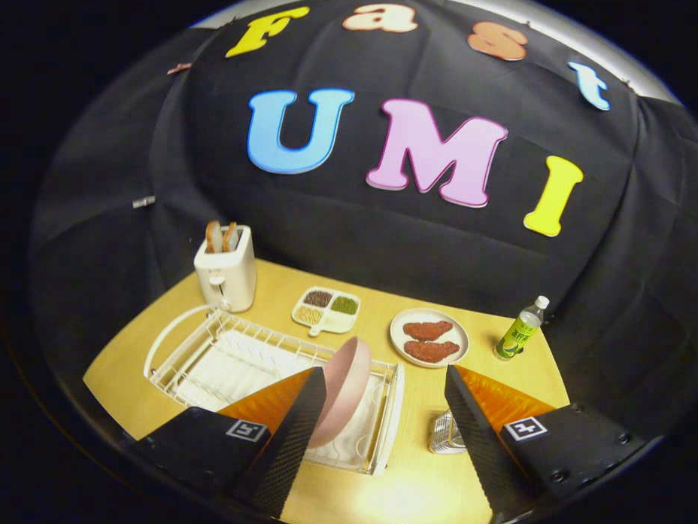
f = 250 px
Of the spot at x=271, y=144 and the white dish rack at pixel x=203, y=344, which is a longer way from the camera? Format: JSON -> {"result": "spot at x=271, y=144"}
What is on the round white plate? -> Two reddish-brown pieces that look like meat are on the plate.
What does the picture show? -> A two-fingered gripper is over a wooden-topped table with kitchen items, in front of a black cloth with colorful letters on it.
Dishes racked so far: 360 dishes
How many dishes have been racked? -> 360 dishes
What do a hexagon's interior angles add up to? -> The interior angles of a hexagon add up to 720 degrees.
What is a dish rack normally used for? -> It holds washed dishes while they drain and dry.
